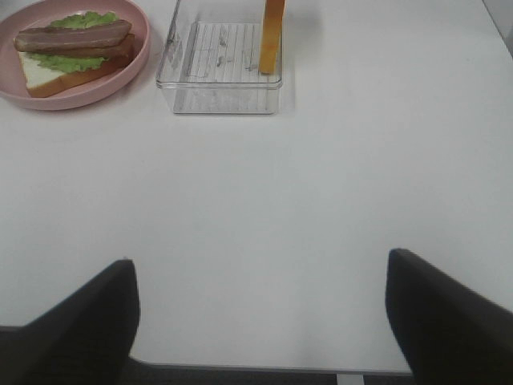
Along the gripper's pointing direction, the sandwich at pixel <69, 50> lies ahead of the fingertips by 38.6 cm.
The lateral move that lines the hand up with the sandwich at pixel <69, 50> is 20.6 cm to the left.
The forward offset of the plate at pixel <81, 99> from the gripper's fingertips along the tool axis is 34.6 cm.
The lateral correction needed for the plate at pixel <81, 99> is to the left.
